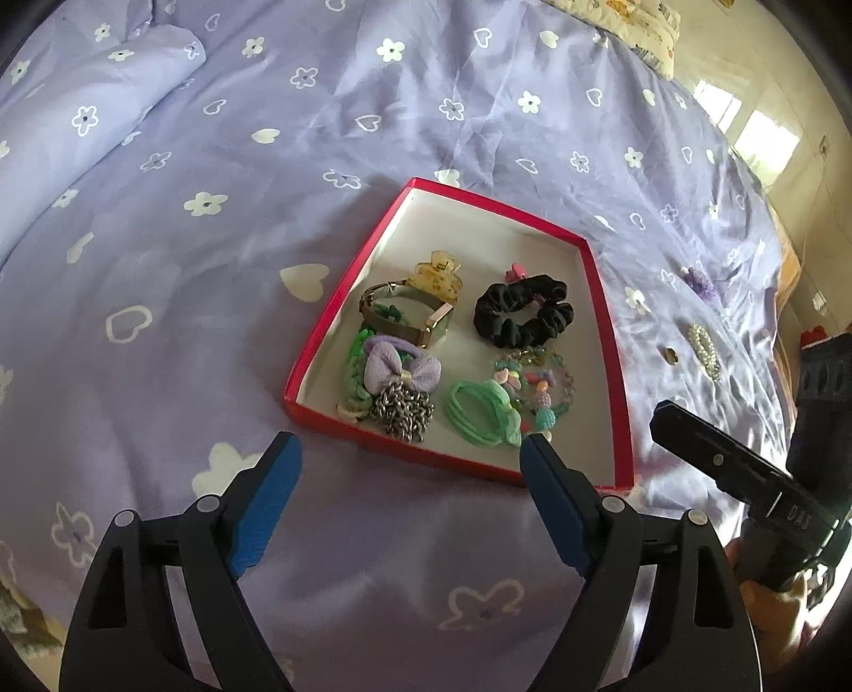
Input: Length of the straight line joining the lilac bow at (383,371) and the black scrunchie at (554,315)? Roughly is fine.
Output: 0.14 m
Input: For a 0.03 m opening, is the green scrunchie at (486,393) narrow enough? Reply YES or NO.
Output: NO
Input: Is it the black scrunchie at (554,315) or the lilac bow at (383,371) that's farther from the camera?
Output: the black scrunchie
